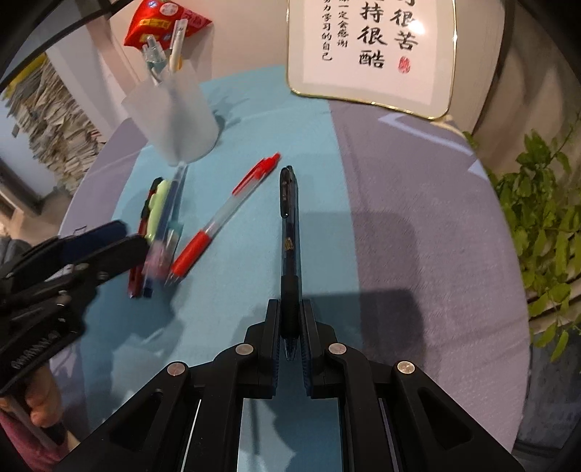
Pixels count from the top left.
| depth reading for the point at (395,328) | 4.5 in |
| estimated depth of the point at (472,296) | 4.4 in |
| the point at (256,223) observed depth | 6.3 in |
| spatial distance the point at (395,328) to the point at (374,103) | 8.9 in |
